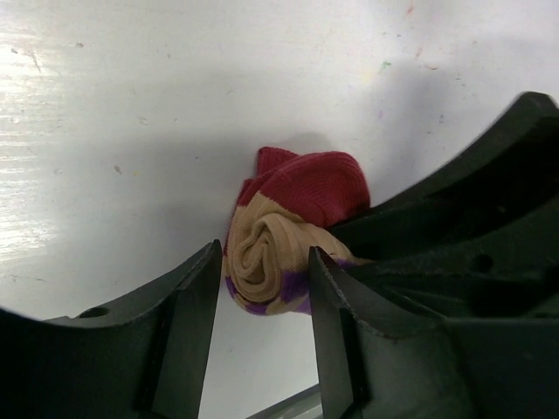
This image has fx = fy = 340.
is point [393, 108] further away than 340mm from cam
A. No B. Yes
A. No
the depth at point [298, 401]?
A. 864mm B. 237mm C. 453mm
B. 237mm
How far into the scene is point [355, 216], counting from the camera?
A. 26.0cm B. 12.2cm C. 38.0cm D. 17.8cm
D. 17.8cm
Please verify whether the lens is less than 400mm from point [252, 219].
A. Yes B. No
A. Yes
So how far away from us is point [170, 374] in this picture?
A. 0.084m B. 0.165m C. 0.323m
A. 0.084m
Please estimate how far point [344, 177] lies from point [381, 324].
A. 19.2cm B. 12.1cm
B. 12.1cm
